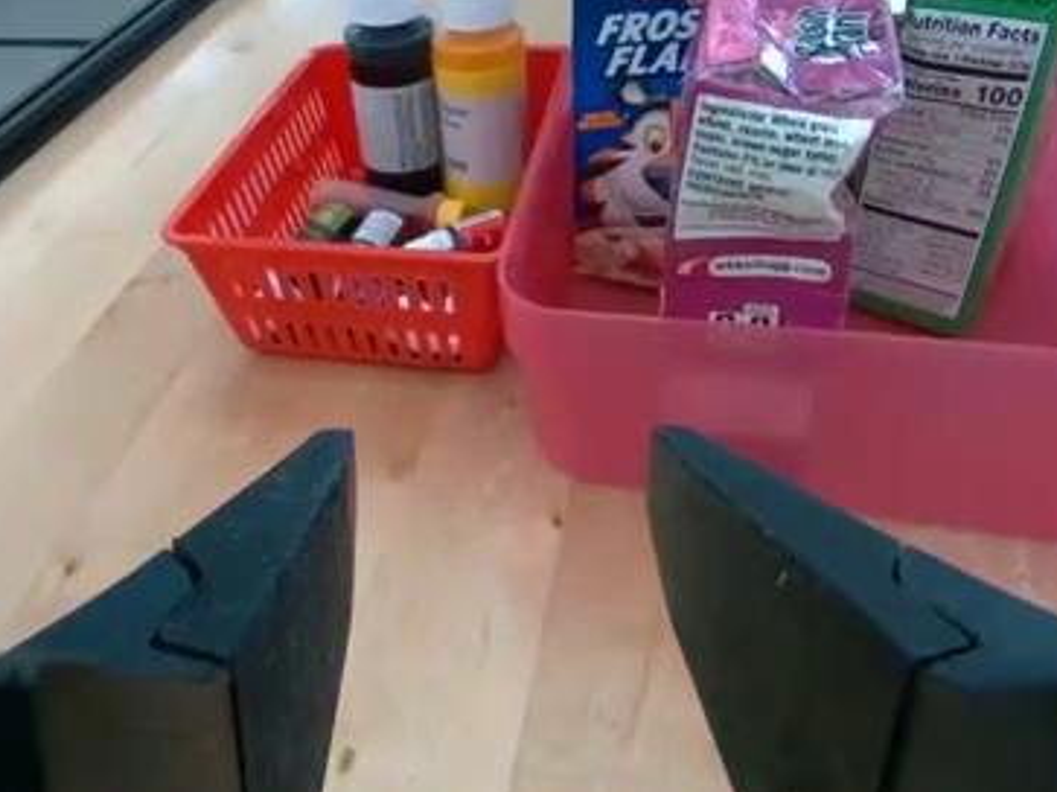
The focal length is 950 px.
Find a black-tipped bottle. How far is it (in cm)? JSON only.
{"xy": [391, 27], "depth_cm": 34.5}
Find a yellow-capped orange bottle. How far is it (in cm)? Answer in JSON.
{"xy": [481, 82], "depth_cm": 33.9}
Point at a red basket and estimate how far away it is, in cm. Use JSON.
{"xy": [315, 298], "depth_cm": 30.0}
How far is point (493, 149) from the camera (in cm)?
35.5
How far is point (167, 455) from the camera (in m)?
0.30
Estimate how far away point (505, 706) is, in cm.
21.8
